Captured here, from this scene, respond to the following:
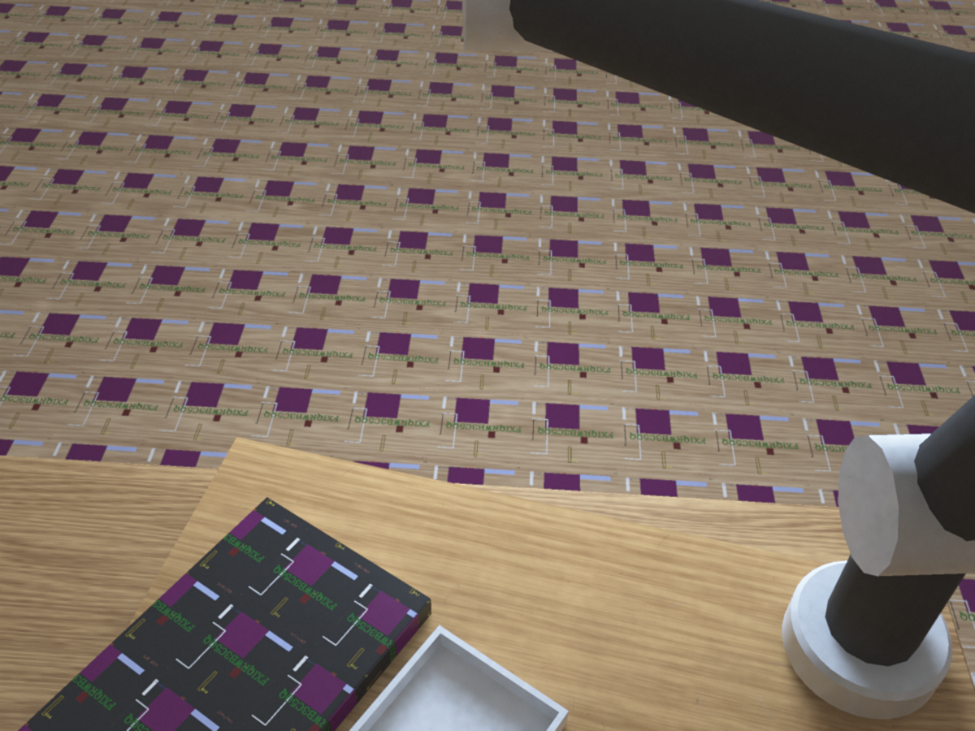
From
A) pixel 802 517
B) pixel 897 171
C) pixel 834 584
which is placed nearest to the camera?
pixel 897 171

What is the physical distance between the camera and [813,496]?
6.343 ft

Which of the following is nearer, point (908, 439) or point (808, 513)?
point (908, 439)

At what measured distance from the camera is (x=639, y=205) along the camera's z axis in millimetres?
2608

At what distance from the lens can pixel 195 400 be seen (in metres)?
2.075

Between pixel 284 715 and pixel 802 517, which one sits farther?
pixel 802 517

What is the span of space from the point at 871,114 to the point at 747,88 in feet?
0.267

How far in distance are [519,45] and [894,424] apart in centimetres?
161.1

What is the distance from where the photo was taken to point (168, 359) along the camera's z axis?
7.085 ft

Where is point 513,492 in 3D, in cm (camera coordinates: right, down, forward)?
(2.2, 10.6, 82.9)

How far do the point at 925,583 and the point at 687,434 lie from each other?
1432 mm

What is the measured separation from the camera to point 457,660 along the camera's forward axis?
2.346ft

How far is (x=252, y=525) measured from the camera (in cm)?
77.3

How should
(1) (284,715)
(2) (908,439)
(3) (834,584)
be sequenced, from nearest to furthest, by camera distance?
(2) (908,439), (1) (284,715), (3) (834,584)

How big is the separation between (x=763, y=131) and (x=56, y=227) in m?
2.305

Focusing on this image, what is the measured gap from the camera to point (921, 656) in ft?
2.267

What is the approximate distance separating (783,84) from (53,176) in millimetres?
2524

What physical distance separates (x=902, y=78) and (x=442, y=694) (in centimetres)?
48.8

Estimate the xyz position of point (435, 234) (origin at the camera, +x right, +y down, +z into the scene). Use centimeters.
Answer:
(-13.2, -33.0, 249.8)

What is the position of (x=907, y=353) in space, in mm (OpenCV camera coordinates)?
(940, -26, 2228)

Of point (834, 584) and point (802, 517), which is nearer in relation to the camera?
point (834, 584)

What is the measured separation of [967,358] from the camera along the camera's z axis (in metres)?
2.222

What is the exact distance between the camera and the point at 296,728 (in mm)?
658
